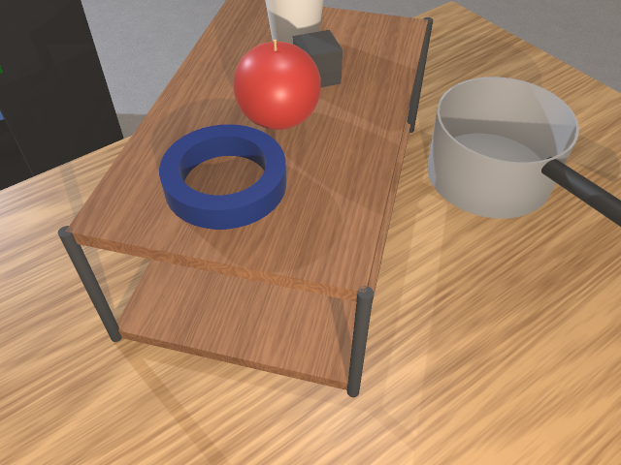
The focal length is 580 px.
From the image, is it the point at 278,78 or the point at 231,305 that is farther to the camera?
the point at 231,305

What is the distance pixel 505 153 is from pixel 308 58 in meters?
0.385

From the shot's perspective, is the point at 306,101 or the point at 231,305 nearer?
the point at 306,101

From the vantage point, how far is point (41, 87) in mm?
1644

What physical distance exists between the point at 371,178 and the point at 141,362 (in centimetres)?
30.3

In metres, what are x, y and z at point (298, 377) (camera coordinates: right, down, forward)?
(-0.012, 0.146, 0.588)

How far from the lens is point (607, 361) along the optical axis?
60.3cm

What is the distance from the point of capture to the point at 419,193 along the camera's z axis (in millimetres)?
763

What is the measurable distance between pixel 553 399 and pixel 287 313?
0.920ft

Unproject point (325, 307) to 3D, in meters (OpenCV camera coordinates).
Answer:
(0.016, 0.081, 0.629)

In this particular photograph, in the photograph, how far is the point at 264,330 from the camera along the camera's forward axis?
2.001 ft

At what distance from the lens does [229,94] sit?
0.617m

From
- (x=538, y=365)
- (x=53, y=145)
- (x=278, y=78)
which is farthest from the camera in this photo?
(x=53, y=145)

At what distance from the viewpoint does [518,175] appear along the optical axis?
0.675 metres

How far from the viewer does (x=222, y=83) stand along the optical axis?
24.78 inches

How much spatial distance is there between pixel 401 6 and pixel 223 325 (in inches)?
91.23

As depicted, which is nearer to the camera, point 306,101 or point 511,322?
point 306,101

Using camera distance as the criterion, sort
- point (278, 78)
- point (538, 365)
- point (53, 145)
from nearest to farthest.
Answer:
point (278, 78)
point (538, 365)
point (53, 145)

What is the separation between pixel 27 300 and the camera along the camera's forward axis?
65.2 centimetres

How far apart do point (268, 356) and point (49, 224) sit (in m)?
0.343

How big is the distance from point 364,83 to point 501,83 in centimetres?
24.6

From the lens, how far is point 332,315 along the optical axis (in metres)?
0.622

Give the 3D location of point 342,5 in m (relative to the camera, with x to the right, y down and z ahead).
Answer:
(0.140, -1.013, 2.596)
